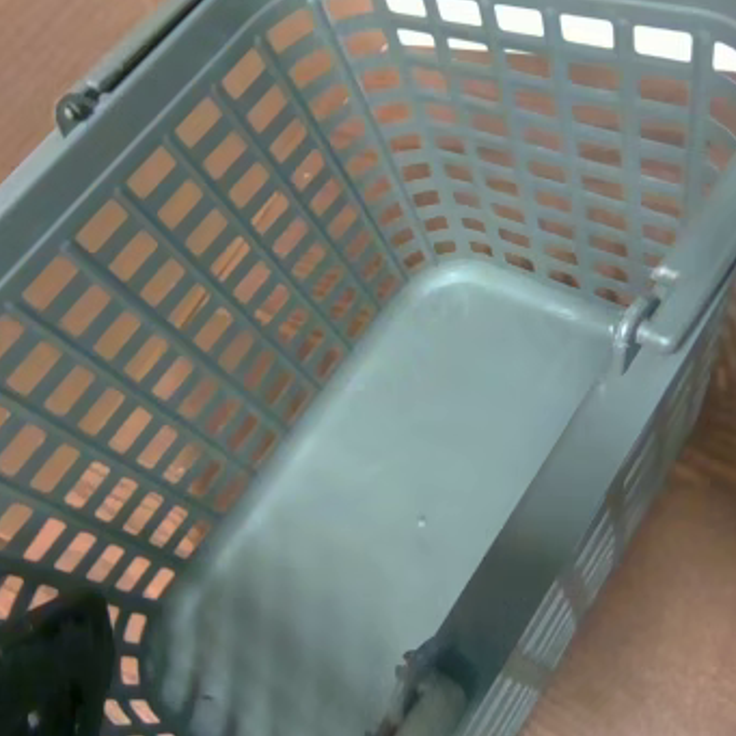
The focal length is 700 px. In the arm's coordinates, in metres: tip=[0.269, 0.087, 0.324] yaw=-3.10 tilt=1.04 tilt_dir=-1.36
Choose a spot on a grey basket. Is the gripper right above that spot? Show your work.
Grey basket: pixel (273, 385)
Where the gripper would land: (516, 678)
Offset right in the image: about -0.189 m
Offset up in the image: about 0.212 m
Image right, in the arm's axes = (cos(yaw), sin(yaw)) = (cos(-3.10), sin(-3.10)) = (-0.999, -0.042)
Image up, in the arm's axes = (-sin(yaw), cos(yaw)) = (0.042, -0.999)
Move = offset right * image right + offset up * image up = -0.189 * (-0.999, -0.042) + 0.212 * (0.042, -0.999) = (0.198, -0.204) m
Target = tip + move = (0.269, 0.087) + (0.198, -0.204) = (0.467, -0.117) m
Length of the move = sqrt(0.198^2 + (-0.204)^2) = 0.284 m
Lined up (within 0.02 m)? 0.284 >= 0.02, so no
